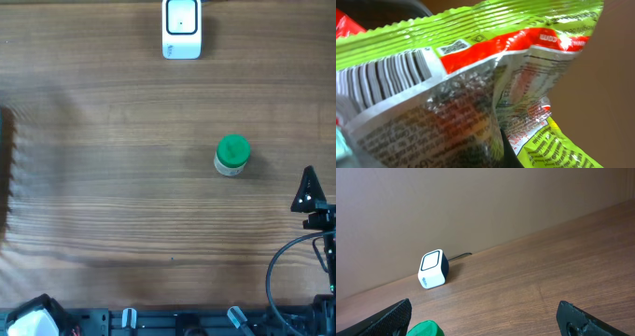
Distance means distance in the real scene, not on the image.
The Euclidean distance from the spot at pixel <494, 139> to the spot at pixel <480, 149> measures 0.8 cm.
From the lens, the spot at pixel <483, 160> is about 6.1 cm away.
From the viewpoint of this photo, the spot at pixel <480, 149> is 6.9 cm away.
